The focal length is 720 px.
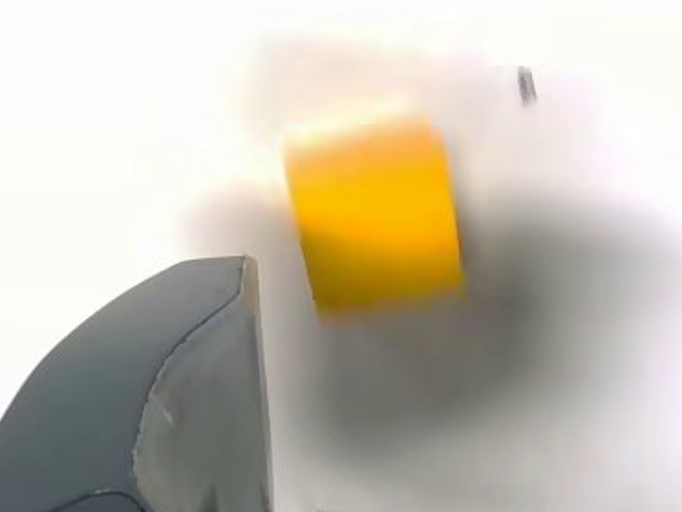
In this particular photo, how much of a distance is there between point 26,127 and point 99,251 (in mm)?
44

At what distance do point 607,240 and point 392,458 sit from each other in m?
0.106

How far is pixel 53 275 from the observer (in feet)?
0.755

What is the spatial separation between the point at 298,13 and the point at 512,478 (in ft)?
0.595

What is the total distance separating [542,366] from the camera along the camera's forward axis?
0.832ft

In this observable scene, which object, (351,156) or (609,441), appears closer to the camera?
(351,156)

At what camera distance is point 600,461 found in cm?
27.1

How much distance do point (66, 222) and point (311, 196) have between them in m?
0.087

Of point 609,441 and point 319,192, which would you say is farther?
point 609,441

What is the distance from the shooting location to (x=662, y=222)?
0.774ft

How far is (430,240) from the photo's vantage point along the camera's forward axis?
0.192 meters

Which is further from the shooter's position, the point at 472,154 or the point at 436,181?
the point at 472,154

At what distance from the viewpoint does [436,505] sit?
275 mm

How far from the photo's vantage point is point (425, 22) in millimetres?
209

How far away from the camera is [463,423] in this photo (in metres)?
0.261

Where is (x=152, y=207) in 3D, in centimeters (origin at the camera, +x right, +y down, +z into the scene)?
(-6.0, -1.5, 22.4)

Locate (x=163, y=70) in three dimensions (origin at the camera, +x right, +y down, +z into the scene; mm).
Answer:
(-52, -54, 209)

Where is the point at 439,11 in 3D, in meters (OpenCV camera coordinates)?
(0.026, -0.066, 0.209)

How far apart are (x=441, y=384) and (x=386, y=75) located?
107mm

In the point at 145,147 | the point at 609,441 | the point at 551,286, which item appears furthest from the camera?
the point at 609,441

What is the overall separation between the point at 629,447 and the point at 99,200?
0.207 m

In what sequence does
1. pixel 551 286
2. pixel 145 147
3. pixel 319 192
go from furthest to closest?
1. pixel 551 286
2. pixel 145 147
3. pixel 319 192

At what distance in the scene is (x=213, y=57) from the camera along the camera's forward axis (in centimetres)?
20.8
